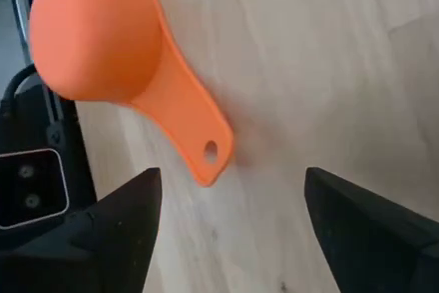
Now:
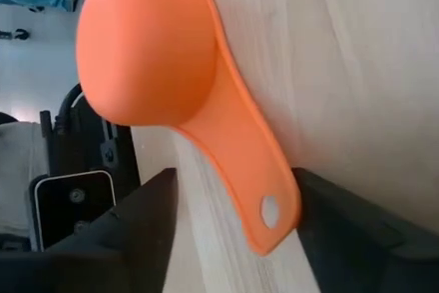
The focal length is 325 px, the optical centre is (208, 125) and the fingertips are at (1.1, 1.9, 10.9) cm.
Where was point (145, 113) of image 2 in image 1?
[100, 90]
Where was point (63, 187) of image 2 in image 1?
[11, 164]
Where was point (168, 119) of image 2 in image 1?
[120, 95]
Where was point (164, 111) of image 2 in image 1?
[117, 87]
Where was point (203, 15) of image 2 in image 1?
[148, 6]
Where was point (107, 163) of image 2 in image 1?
[53, 144]
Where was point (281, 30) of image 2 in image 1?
[209, 20]
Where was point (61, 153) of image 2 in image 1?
[7, 133]
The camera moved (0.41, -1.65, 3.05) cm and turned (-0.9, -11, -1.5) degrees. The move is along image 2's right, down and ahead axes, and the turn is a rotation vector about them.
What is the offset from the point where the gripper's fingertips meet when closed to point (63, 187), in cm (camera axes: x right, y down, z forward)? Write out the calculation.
Match in image 1: (11, 164)
Lens distortion: small
With the camera's turn undone = (11, 164) rotated by (0.9, 11, 1.5) degrees = (88, 152)
Shift in y = 152 - 187 = -35 px
Pixels from centre = 152 - 125 = 27 px
Depth = (focal length × move down - pixels from centre × move ahead) / shift = (325 × (-1.65) - 27 × 3.05) / (-35) = (-536.25 - 82.35) / (-35) = -618.6 / (-35) = 17.7 cm
Right of the camera = (x - centre x) × depth / focal length = (63 - 208) × 17.7 / 325 = -7.9 cm
Down from the camera = (y - centre y) × depth / focal length = (187 - 125) × 17.7 / 325 = 3.4 cm
From the fingertips = (right, down, depth) - fingertips = (-7.9, 3.4, 17.7) - (1.1, 1.9, 10.9) = (-9.0, 1.5, 6.8) cm
Between the fingers? no
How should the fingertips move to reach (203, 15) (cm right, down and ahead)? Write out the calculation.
Match in image 1: (148, 6)
Lens distortion: small
With the camera's turn undone = (148, 6) rotated by (0.9, 11, 1.5) degrees = (214, 1)
Shift in y = 1 - 15 = -14 px
Pixels from centre = 1 - 125 = -124 px
Depth = (focal length × move down - pixels from centre × move ahead) / shift = (325 × (-1.65) - (-124) × 3.05) / (-14) = (-536.25 - (-378.2)) / (-14) = -158.05 / (-14) = 11.3 cm
Right of the camera = (x - centre x) × depth / focal length = (203 - 208) × 11.3 / 325 = -0.2 cm
Down from the camera = (y - centre y) × depth / focal length = (15 - 125) × 11.3 / 325 = -3.8 cm
From the fingertips = (right, down, depth) - fingertips = (-0.2, -3.8, 11.3) - (1.1, 1.9, 10.9) = (-1.3, -5.7, 0.4) cm
Between the fingers? no
